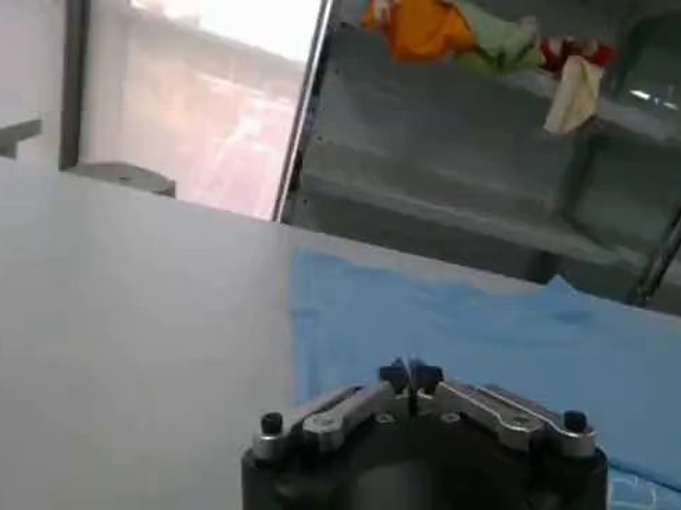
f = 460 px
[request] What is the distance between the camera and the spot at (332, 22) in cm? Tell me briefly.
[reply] It's roughly 86 centimeters from the lens.
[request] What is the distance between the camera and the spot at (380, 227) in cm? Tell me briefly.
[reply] It's roughly 149 centimeters from the lens.
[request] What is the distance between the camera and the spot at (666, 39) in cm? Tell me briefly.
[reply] It's roughly 126 centimeters from the lens.
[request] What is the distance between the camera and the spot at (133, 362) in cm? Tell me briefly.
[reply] It's roughly 27 centimeters from the lens.
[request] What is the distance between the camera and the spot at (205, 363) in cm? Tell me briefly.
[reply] It's roughly 29 centimeters from the lens.
